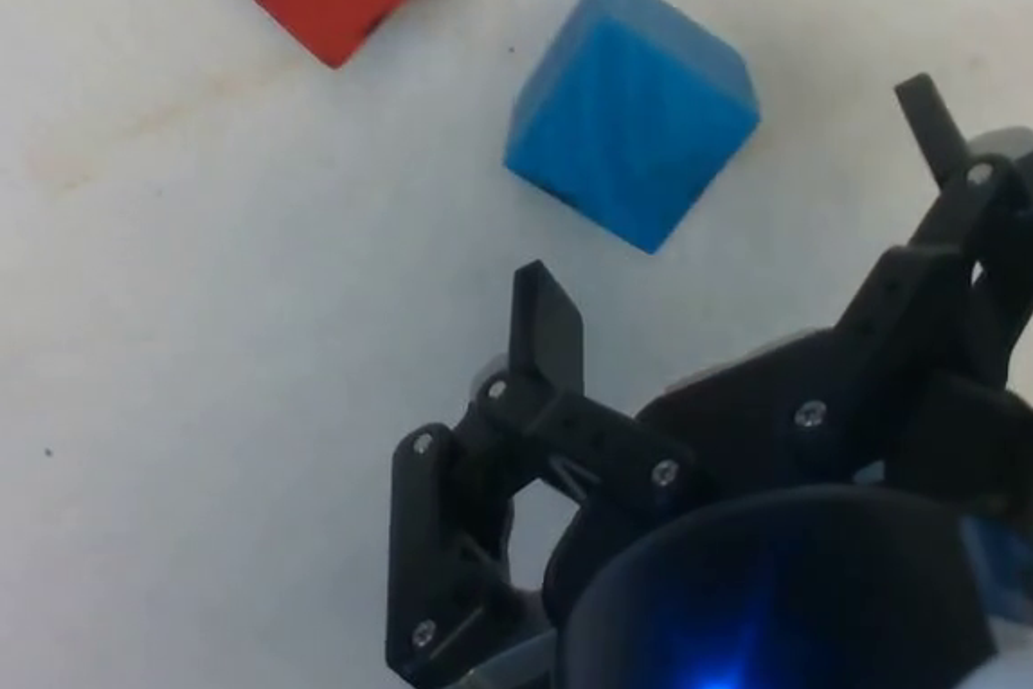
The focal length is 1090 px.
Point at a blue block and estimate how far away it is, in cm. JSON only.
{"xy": [637, 103], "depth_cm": 27.6}
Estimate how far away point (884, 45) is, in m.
0.32
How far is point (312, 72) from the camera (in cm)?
33.1
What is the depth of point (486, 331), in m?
0.38
